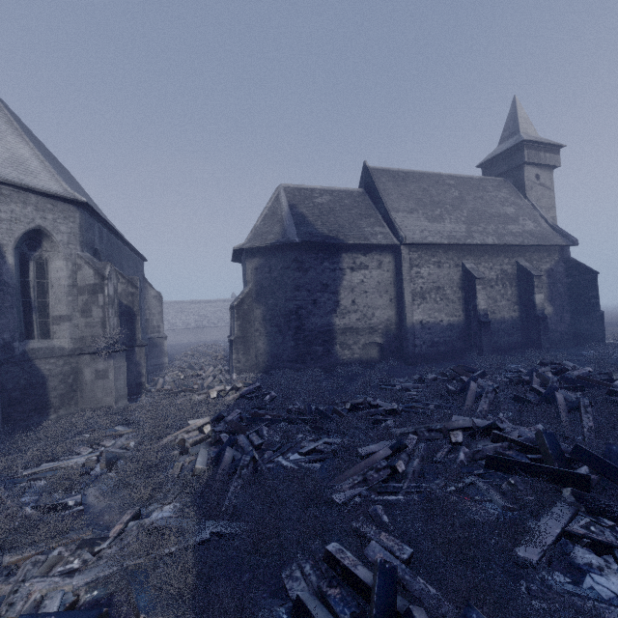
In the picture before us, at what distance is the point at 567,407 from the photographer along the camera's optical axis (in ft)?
24.9

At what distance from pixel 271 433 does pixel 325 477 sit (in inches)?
100

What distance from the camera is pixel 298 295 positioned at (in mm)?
16406

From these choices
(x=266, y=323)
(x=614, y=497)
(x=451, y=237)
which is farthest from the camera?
(x=451, y=237)

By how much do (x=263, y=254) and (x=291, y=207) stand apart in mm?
3460

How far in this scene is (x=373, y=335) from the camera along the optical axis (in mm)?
17625

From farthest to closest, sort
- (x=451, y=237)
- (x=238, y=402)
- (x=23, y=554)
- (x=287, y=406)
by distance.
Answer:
(x=451, y=237)
(x=238, y=402)
(x=287, y=406)
(x=23, y=554)

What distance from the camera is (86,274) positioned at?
10.8m

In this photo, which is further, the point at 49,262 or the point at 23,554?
the point at 49,262

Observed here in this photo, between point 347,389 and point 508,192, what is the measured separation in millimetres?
21554

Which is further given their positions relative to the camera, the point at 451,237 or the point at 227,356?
the point at 227,356

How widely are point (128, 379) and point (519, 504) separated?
1416cm

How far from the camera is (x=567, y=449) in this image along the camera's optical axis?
538 cm

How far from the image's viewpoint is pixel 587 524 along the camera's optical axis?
3914 millimetres

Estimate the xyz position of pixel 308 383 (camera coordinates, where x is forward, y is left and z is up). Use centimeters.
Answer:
(1267, 2, -307)

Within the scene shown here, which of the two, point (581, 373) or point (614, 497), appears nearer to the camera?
point (614, 497)

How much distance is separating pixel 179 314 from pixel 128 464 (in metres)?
64.2

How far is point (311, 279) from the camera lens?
16641mm

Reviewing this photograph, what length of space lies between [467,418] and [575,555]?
3422mm

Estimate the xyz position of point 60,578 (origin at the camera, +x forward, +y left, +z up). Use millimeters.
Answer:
(3498, 2815, -3055)

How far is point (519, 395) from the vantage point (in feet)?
28.8

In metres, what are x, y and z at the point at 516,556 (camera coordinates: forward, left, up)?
(3.29, -2.20, -2.63)

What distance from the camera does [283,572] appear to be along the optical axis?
351cm
